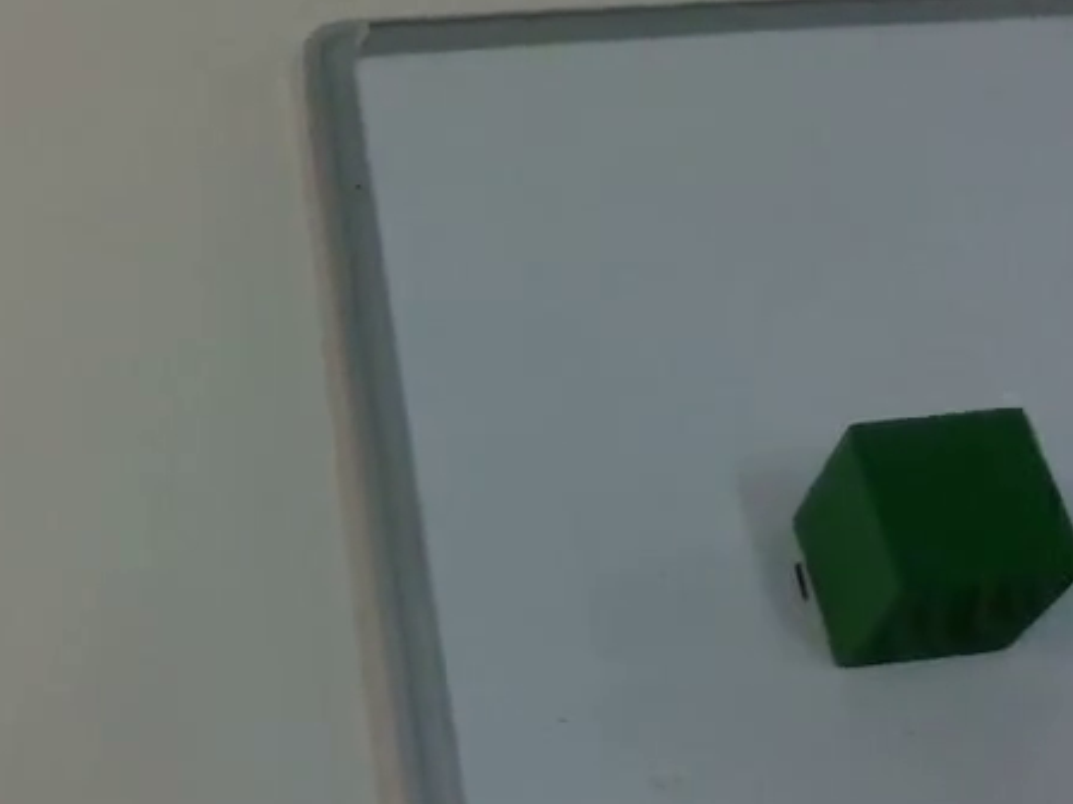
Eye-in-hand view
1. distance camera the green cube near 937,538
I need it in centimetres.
about 36.8 cm
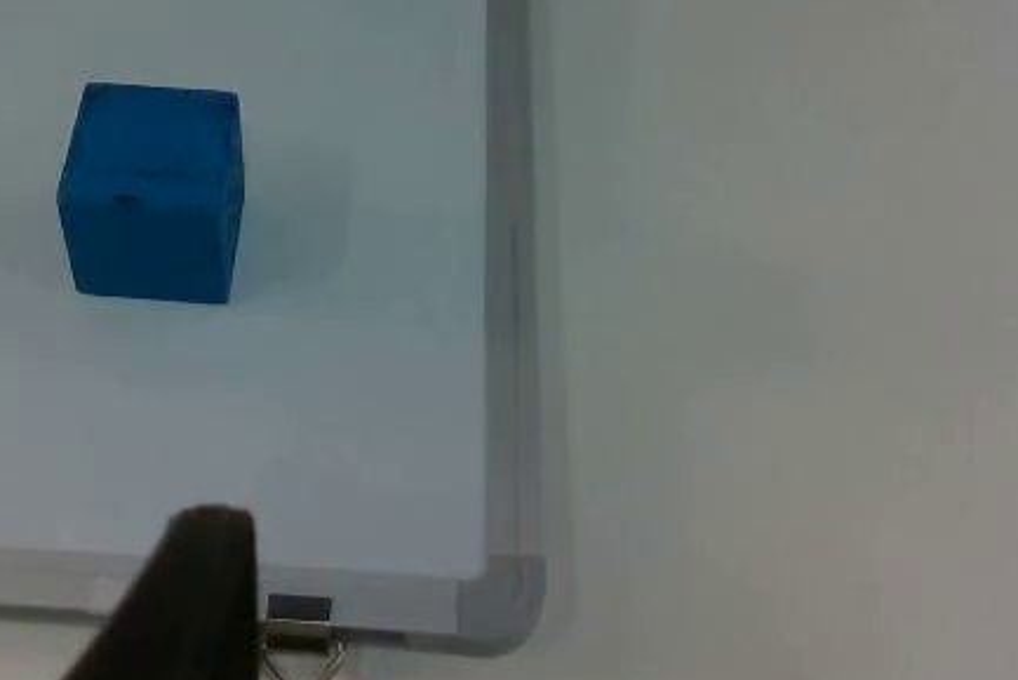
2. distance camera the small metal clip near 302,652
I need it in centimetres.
about 39.2 cm
